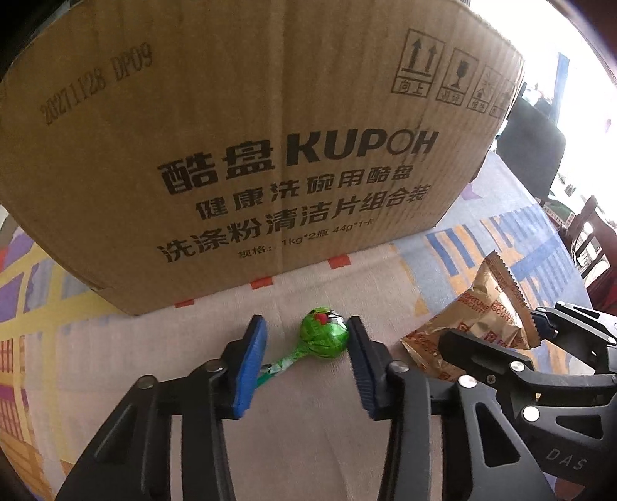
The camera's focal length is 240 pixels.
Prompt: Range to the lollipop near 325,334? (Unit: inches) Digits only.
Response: 4.1

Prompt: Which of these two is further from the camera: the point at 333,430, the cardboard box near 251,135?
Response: point at 333,430

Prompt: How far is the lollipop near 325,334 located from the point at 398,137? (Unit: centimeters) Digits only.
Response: 8.8

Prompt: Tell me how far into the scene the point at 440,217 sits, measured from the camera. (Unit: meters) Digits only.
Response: 0.153

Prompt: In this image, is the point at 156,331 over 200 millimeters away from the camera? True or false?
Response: False.

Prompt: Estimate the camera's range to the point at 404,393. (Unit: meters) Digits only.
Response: 0.062

